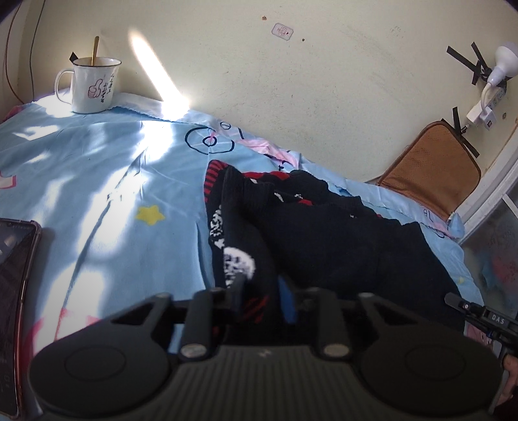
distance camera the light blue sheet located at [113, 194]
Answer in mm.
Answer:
The range from the camera to the light blue sheet located at [113, 194] is 205mm.
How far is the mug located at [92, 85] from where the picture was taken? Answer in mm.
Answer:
The mug located at [92, 85] lies at roughly 253mm from the camera.
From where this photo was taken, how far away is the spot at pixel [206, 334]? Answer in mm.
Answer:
From the look of it, the spot at pixel [206, 334] is 65mm from the camera.
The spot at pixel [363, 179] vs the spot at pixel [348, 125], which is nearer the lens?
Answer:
Checking the spot at pixel [363, 179] against the spot at pixel [348, 125], the one with less depth is the spot at pixel [348, 125].
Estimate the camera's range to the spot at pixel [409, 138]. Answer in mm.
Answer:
The distance from the camera to the spot at pixel [409, 138] is 462mm.
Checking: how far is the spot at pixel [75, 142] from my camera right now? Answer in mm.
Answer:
The picture puts the spot at pixel [75, 142] at a depth of 221mm.
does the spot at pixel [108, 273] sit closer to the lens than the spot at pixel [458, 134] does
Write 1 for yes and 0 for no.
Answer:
1
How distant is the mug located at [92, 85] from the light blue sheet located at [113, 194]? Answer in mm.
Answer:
The 3D distance between the light blue sheet located at [113, 194] and the mug located at [92, 85] comes to 221mm.
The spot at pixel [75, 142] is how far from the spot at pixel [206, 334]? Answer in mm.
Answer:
In the real scene, the spot at pixel [206, 334] and the spot at pixel [75, 142] are separated by 302mm, point to point.
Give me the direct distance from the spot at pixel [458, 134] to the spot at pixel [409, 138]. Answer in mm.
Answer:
As the crow flies, the spot at pixel [458, 134] to the spot at pixel [409, 138] is 167mm.
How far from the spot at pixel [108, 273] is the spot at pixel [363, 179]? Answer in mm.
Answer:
The distance of the spot at pixel [363, 179] from the spot at pixel [108, 273] is about 547mm.
